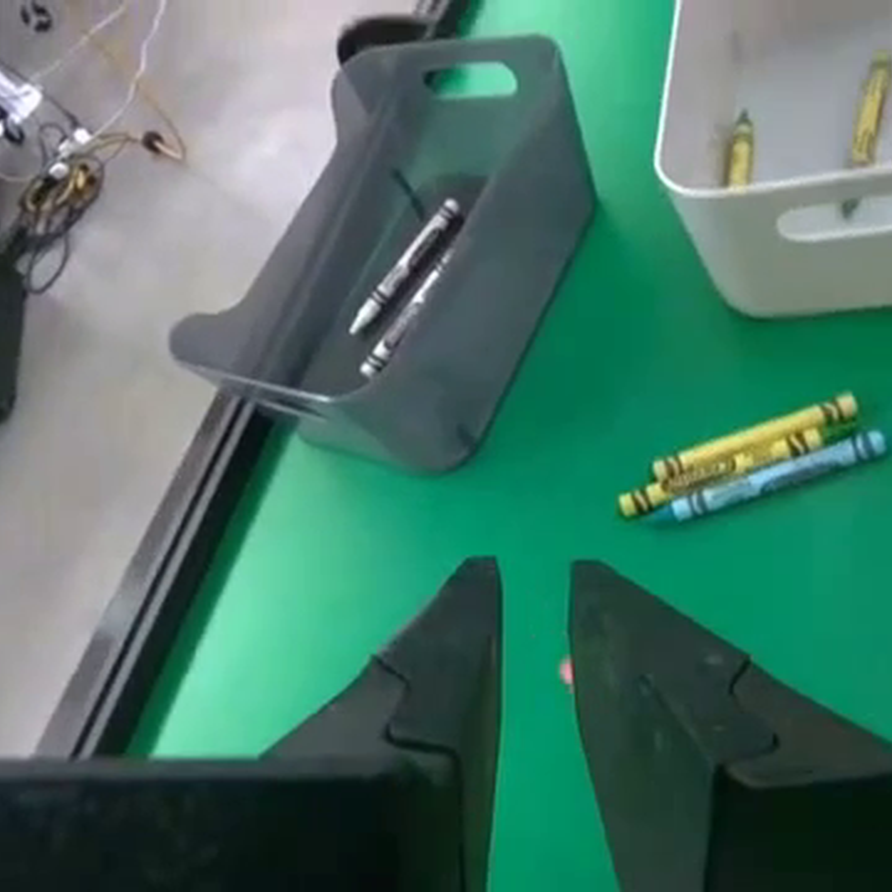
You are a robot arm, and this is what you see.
Hit the yellow crayon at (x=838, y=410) sideways toward the nearest side edge of the frame. Which way is that, right or left?
Answer:
Right.
Dragging the yellow crayon to the right in the image: toward the centre or away from the centre?
Answer:
Away from the centre.
